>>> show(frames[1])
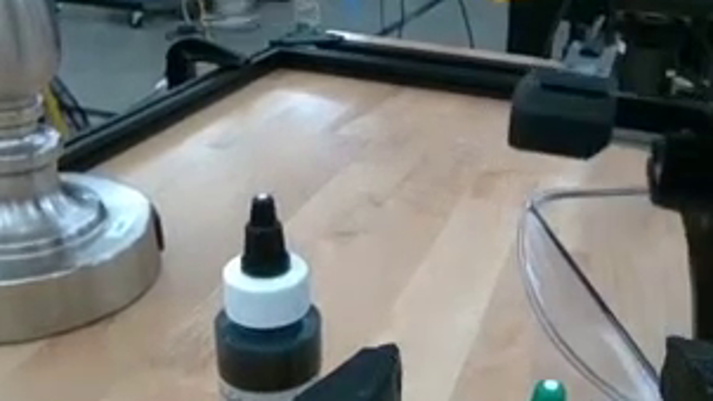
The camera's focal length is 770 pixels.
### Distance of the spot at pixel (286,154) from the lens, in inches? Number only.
22.5

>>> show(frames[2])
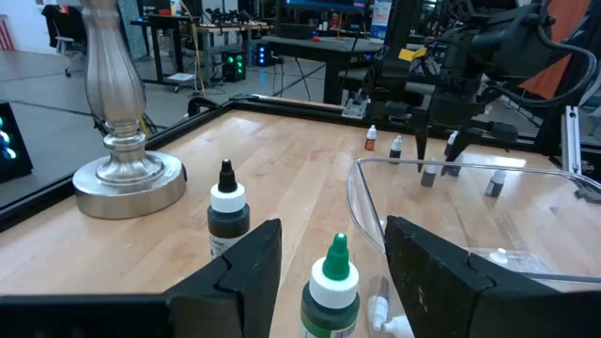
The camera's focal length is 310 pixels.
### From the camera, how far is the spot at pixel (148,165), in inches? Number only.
15.1

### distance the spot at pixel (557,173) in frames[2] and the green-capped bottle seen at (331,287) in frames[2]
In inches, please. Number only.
21.9

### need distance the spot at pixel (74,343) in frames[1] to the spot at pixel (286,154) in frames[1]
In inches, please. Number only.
9.6

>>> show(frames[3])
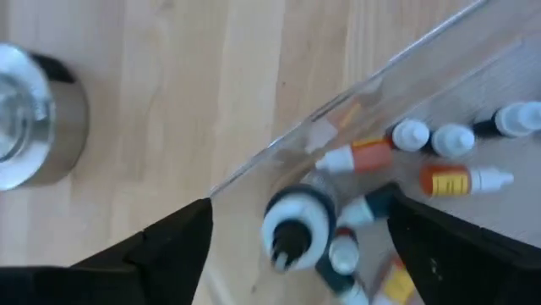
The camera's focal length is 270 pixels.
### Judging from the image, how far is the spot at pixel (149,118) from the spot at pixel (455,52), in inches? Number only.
9.4

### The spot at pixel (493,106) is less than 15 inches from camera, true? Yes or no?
Yes

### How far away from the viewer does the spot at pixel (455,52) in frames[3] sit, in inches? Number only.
7.2

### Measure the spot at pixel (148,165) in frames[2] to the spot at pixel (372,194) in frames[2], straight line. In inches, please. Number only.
12.1

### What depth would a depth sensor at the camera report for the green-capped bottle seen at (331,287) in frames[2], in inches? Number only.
6.4

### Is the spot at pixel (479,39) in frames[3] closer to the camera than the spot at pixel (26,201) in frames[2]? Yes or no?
Yes

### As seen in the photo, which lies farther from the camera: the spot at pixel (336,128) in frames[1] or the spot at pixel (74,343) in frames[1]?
spot at pixel (336,128) in frames[1]

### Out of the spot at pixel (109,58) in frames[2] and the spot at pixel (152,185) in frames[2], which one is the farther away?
spot at pixel (152,185) in frames[2]

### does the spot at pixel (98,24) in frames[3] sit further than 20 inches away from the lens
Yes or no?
No

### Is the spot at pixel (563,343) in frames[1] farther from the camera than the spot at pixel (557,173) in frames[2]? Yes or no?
No

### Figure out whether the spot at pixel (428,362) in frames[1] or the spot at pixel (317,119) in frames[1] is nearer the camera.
spot at pixel (428,362) in frames[1]

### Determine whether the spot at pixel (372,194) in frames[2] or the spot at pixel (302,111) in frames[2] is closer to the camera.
spot at pixel (372,194) in frames[2]

